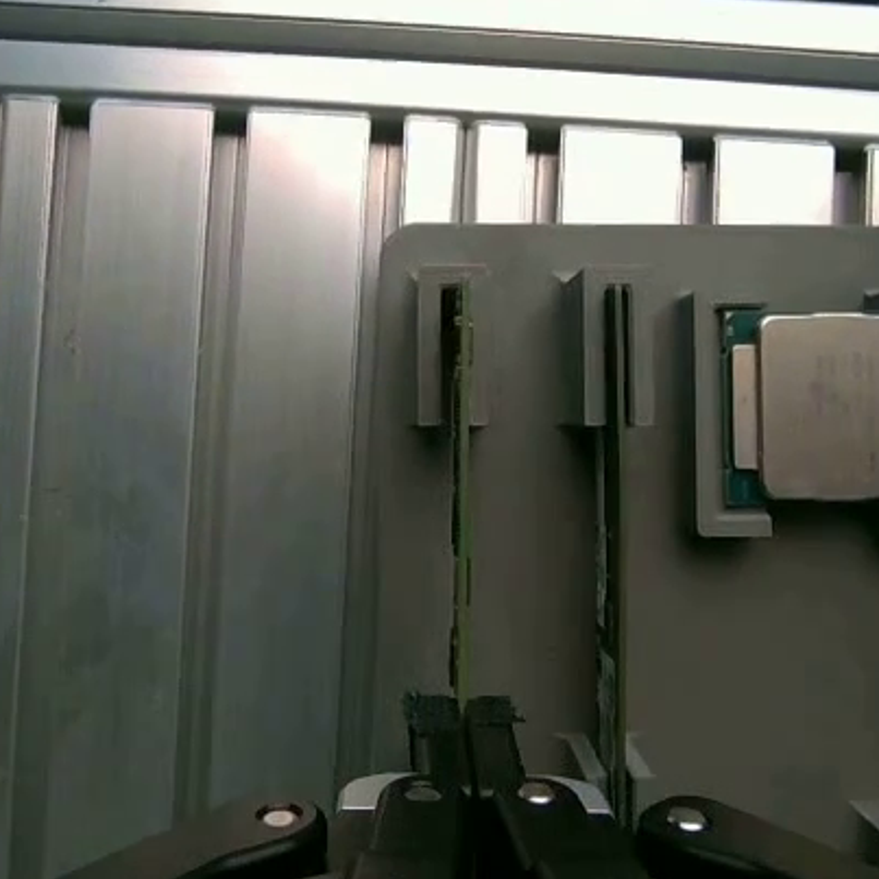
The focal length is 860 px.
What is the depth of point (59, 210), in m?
0.217
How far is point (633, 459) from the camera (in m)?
0.207
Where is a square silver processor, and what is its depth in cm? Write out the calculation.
Location: (840, 371)
Endpoints: (840, 315), (840, 500)
Size in the image = 500 - 315 = 185 px
Real size: about 4.2 cm
Distance from the camera = focal length * real size / size in the image = 860 * 4.2 / 185 = 19.5 cm
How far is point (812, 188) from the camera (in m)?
0.219
